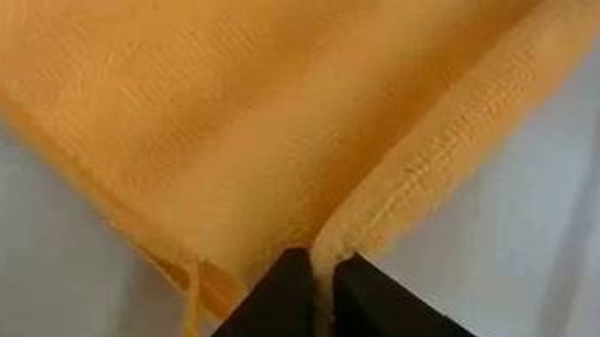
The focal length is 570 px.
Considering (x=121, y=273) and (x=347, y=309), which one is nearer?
(x=347, y=309)

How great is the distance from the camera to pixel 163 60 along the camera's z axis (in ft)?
0.475

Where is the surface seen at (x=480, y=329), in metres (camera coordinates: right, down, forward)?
(0.055, 0.050, 0.178)

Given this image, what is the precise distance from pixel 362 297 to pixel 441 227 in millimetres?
99

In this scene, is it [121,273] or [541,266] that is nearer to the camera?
[121,273]

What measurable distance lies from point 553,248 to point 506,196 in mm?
25

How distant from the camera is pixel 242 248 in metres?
0.132

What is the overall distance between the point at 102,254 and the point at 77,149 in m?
0.027

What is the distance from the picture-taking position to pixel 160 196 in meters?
0.137

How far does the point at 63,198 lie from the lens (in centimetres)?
13.8

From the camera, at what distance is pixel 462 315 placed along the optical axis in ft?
0.576

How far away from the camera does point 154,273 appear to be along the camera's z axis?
0.144m

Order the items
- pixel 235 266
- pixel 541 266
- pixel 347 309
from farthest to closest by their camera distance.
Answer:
pixel 541 266 > pixel 235 266 > pixel 347 309

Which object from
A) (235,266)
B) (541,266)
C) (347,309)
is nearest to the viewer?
(347,309)

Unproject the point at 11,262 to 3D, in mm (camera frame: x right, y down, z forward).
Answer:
(-69, 23, 130)

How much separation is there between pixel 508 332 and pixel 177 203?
0.114 m

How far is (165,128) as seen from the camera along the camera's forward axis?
0.466 feet

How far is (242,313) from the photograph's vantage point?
0.076 m

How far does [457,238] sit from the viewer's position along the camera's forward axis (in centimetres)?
17.6

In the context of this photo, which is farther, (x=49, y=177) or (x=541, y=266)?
(x=541, y=266)

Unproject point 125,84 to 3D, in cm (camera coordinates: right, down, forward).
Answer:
(-4.4, -2.1, 14.1)

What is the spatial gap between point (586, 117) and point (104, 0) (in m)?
0.159

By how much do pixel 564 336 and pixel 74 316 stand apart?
153mm
